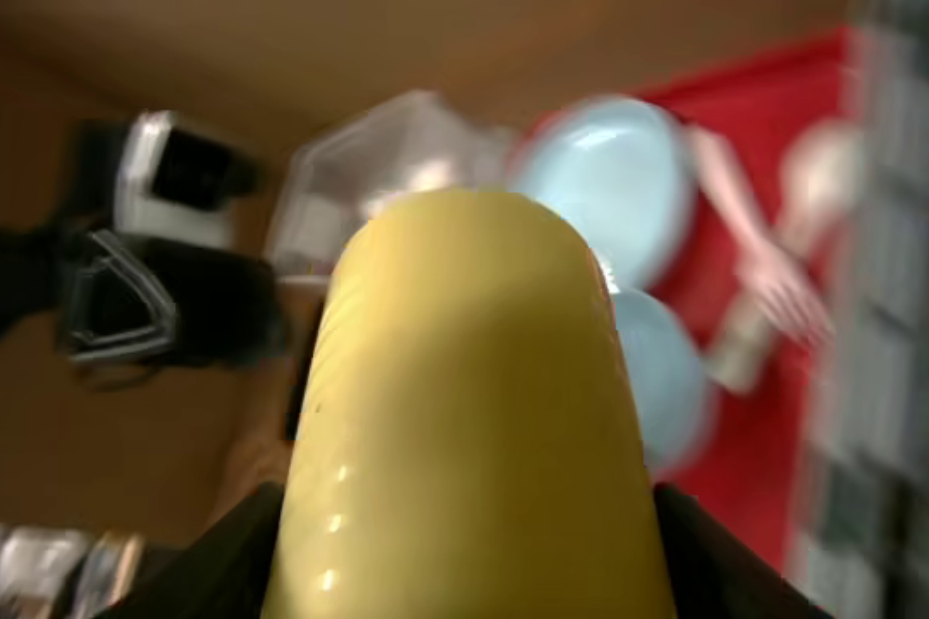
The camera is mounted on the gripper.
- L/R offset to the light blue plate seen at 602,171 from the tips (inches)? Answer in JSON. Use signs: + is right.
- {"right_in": 3.9}
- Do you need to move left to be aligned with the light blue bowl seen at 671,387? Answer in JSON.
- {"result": false}
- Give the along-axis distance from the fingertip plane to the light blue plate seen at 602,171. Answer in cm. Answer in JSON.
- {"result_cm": 37.4}
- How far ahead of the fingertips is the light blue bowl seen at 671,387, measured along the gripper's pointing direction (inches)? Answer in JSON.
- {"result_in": 7.2}
